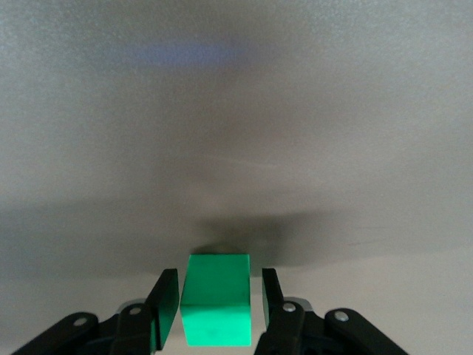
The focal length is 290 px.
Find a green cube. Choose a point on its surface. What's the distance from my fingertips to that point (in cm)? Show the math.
Where the fingertips would meet: pixel (219, 282), depth ≈ 16.4 cm
Green cube: pixel (216, 312), depth ≈ 13.7 cm
Forward = object depth - fingertip depth = 13.7 - 16.4 = -2.7 cm
Right of the fingertips ≈ 0.0 cm
Down from the fingertips ≈ 0.5 cm
Total distance = √(forward² + right² + down²) = √((-2.7)² + 0.0² + 0.5²) = 2.7 cm
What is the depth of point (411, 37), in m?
0.11
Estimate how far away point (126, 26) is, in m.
0.11
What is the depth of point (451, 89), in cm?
11.5
